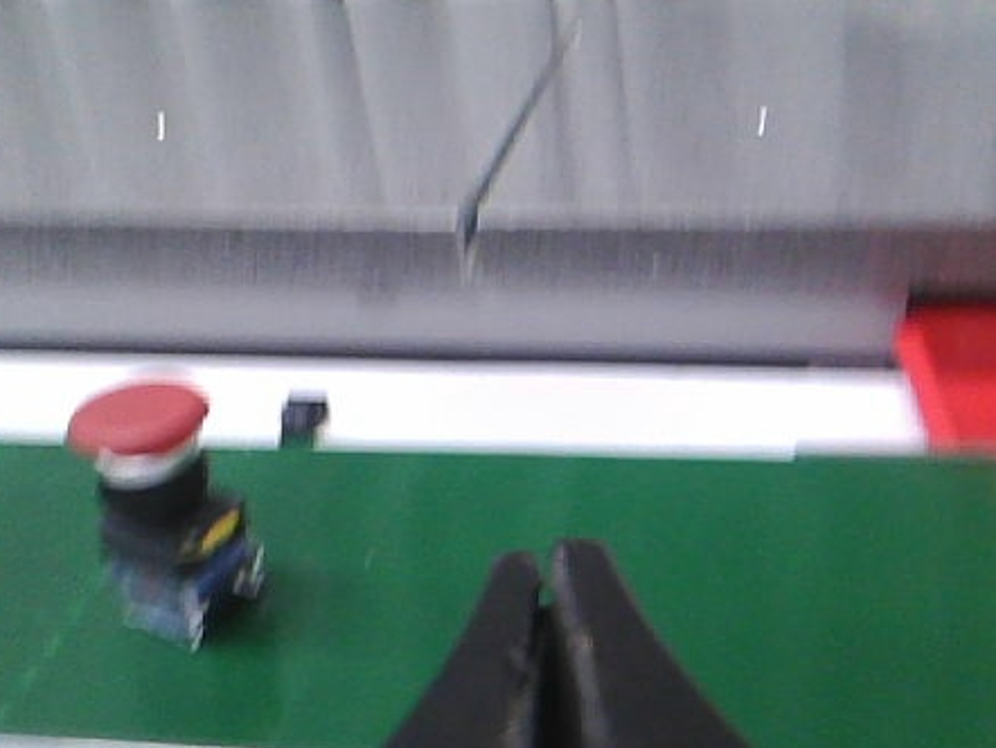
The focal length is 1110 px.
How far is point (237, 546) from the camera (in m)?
0.335
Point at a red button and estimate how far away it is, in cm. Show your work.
Position in the image: (152, 415)
Edge pixels: (72, 420), (203, 416)
Size in the image = √((203 - 72)² + (420 - 416)²) = 131 px
Actual size ≈ 3.5 cm
Depth = focal length · actual size / size in the image = 1110 · 3.5 / 131 = 29.7 cm
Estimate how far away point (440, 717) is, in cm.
8.0
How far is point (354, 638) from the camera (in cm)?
33.2
